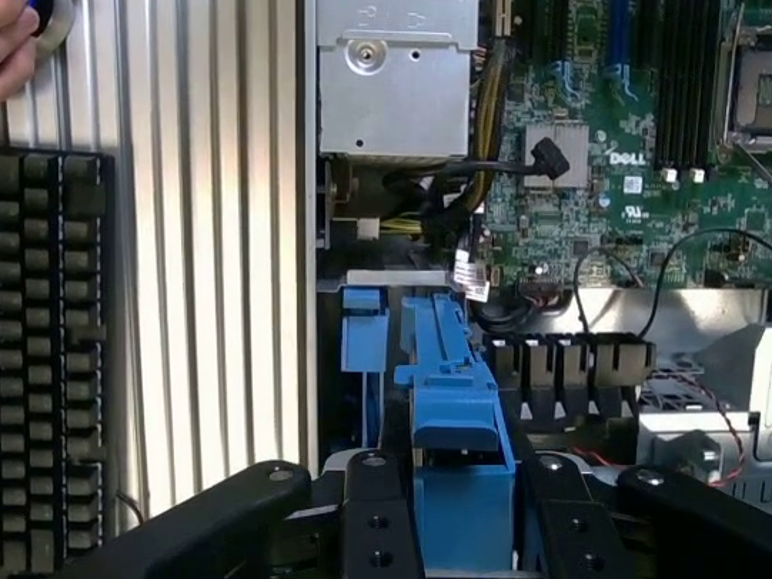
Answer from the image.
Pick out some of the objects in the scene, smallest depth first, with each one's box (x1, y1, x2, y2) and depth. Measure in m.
1. blue plastic drive bracket: [341, 288, 390, 446], 0.257 m
2. black cable connector: [531, 138, 571, 181], 0.329 m

